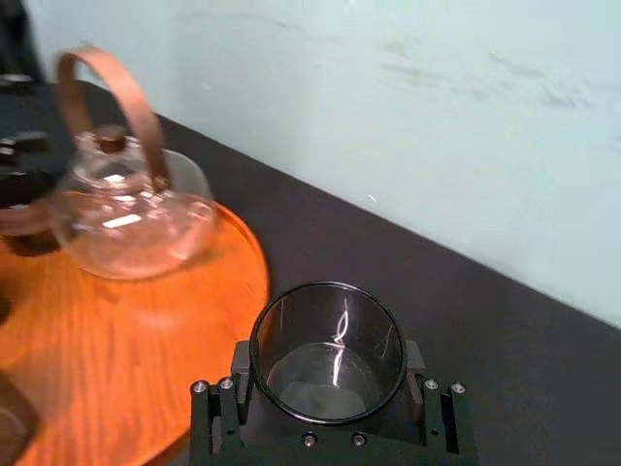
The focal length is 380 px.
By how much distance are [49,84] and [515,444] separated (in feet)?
3.15

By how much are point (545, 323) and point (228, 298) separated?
28.6 cm

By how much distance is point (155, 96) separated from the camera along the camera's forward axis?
0.65m

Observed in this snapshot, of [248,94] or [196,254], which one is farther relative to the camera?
[248,94]

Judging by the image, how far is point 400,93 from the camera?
36.6cm

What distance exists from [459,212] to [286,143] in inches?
9.28

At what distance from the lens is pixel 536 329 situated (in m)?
0.34

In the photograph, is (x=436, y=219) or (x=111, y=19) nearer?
(x=436, y=219)

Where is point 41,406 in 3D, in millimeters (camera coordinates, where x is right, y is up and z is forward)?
(-190, -117, 265)

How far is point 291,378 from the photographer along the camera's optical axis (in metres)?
0.20

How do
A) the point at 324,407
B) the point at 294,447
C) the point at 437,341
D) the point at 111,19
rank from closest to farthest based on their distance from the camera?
1. the point at 294,447
2. the point at 324,407
3. the point at 437,341
4. the point at 111,19

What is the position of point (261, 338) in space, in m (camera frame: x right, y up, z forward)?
(-0.024, -0.047, 0.180)

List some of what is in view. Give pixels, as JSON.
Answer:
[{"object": "glass", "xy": [328, 343]}]

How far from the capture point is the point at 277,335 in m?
0.19

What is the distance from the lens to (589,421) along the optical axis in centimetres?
27.4

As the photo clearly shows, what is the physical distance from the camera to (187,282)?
358 millimetres

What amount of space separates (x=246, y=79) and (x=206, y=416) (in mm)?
441

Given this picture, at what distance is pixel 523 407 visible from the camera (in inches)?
11.05
